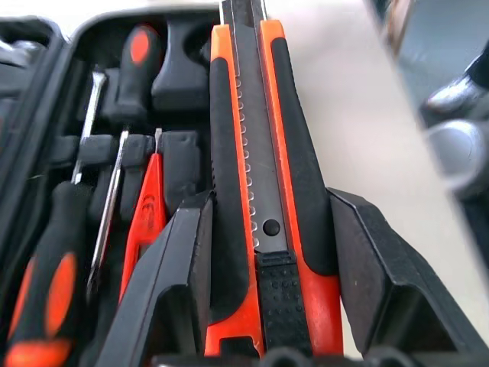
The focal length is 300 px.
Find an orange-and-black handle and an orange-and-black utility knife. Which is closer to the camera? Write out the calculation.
Orange-and-black handle: pixel (50, 300), depth ≈ 12.1 cm
Orange-and-black utility knife: pixel (276, 292), depth ≈ 8.0 cm
Depths: 8.0 < 12.1
Answer: orange-and-black utility knife
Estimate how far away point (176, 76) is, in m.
0.181
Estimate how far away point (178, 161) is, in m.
0.154
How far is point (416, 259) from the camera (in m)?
0.061
